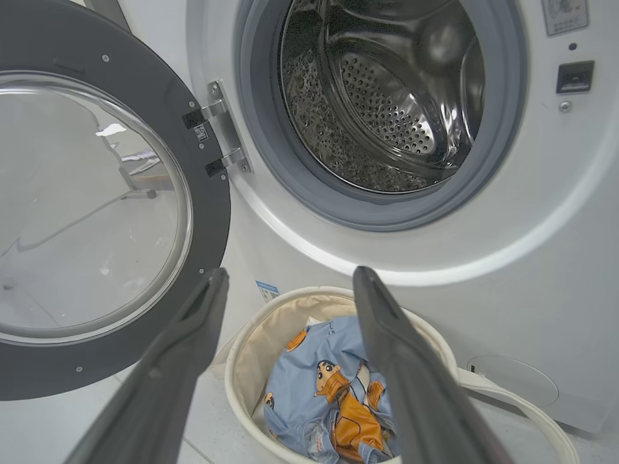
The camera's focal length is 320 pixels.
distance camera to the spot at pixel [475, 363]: 0.453 m
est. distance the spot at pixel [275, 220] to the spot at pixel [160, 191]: 0.197 m
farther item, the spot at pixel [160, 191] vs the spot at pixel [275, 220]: the spot at pixel [275, 220]
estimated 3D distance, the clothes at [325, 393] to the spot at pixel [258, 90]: 0.398 m
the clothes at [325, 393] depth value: 0.383 m
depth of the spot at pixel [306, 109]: 0.645 m
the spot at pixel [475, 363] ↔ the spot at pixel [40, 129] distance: 0.602 m
